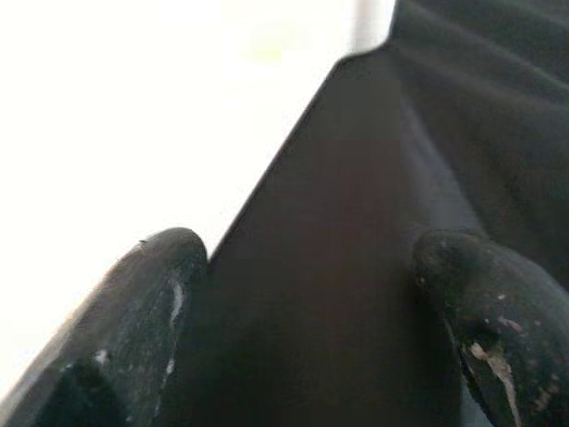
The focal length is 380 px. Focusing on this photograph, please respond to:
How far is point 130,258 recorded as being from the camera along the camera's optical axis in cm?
7.4

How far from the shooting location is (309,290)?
10.5 cm

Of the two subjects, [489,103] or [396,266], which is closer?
[396,266]

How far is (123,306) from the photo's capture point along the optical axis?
0.061 metres

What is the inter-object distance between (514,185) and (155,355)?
12.7 centimetres

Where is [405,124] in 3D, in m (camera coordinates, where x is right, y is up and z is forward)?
(0.051, 0.038, 0.158)

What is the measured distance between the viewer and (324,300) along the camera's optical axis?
0.103 m

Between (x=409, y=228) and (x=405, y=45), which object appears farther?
(x=405, y=45)

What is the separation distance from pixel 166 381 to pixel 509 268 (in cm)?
6.7

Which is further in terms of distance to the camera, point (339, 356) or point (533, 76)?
point (533, 76)

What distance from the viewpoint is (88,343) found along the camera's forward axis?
0.177 ft

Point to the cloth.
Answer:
(357, 178)

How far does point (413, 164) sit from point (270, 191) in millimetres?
60

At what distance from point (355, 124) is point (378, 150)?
0.013 m

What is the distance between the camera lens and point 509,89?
0.515ft

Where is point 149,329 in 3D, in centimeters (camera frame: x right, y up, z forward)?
(-2.3, -2.0, 6.4)

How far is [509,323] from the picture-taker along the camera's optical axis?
62 millimetres

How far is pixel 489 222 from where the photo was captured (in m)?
0.127
